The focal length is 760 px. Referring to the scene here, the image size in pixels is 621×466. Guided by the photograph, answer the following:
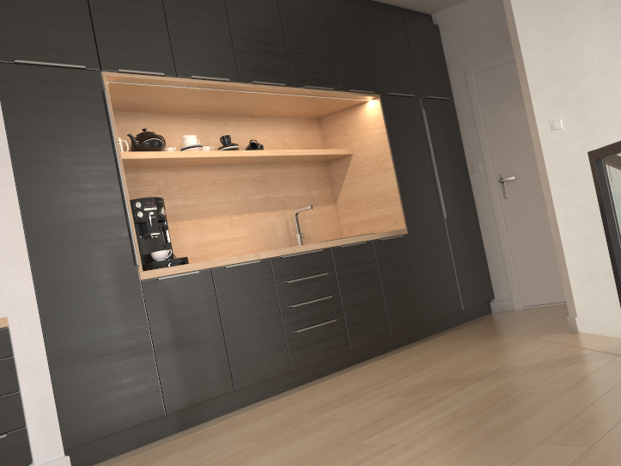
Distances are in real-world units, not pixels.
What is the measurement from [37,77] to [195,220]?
167 cm

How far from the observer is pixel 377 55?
599 centimetres

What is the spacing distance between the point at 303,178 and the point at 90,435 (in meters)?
3.03

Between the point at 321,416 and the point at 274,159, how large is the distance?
236cm

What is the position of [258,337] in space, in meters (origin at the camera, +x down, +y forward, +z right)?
(0.61, 4.40, -0.30)

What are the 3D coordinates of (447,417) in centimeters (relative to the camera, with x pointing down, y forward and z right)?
(75, 315, 56)

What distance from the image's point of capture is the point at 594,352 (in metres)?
3.99

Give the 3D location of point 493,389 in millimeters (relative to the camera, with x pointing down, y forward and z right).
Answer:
(716, 3550, 837)

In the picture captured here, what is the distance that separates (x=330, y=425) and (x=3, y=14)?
2.41 metres

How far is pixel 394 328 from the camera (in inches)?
216

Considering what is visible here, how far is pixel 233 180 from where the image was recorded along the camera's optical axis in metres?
5.33

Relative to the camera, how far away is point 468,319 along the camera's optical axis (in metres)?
6.46

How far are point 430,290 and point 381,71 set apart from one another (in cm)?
174

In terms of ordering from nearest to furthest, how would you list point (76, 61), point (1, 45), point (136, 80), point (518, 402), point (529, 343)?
1. point (518, 402)
2. point (1, 45)
3. point (76, 61)
4. point (136, 80)
5. point (529, 343)

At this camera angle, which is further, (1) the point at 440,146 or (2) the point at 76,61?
(1) the point at 440,146

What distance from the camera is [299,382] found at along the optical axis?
468 cm

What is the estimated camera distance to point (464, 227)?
21.6 feet

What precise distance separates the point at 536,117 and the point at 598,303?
120cm

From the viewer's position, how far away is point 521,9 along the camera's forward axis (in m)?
4.83

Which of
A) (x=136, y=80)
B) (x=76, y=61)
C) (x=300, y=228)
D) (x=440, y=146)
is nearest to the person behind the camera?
(x=76, y=61)

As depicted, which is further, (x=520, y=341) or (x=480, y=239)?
(x=480, y=239)

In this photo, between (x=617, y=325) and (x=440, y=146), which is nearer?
(x=617, y=325)

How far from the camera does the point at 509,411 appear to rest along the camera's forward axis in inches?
121
